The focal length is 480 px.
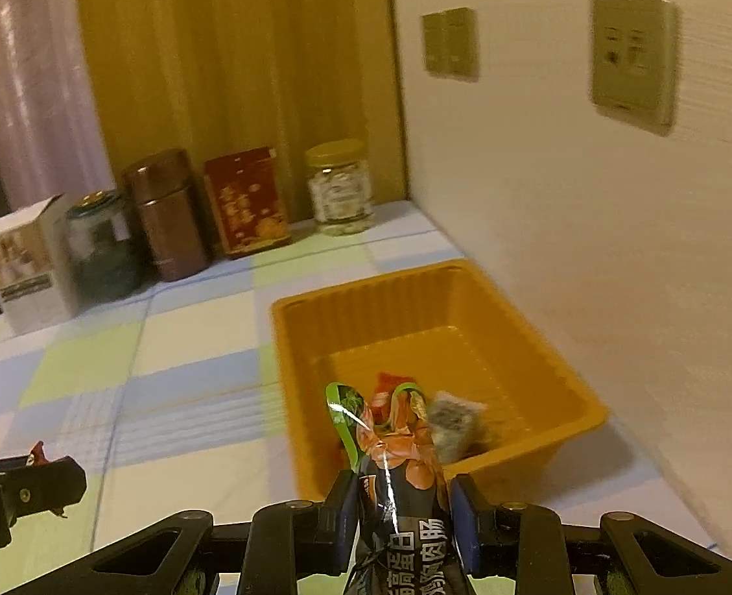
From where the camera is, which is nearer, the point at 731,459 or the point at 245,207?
the point at 731,459

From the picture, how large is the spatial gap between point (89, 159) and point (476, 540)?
1762 millimetres

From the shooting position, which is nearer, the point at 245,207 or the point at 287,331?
the point at 287,331

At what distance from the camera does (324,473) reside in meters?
0.311

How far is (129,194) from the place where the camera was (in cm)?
69.8

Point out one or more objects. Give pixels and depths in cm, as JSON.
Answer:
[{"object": "dark sausage packet", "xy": [399, 490], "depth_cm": 12.2}, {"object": "orange tray", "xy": [541, 366], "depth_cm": 36.1}]

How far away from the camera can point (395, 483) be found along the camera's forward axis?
0.124m

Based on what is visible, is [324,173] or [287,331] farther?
[324,173]

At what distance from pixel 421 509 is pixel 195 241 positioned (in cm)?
69.5

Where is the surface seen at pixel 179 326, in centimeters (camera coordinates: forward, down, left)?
(61.5, 3.3, 25.0)

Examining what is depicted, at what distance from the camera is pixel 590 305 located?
38.8cm

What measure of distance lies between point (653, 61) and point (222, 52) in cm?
65.2

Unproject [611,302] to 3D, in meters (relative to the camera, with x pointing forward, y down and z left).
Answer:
(0.358, -0.001, -0.197)

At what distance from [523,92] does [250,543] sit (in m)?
0.452

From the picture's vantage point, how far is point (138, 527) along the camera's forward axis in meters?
0.340

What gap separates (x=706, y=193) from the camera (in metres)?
0.235

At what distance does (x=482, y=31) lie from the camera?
45.9 cm

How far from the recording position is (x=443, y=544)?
0.109 m
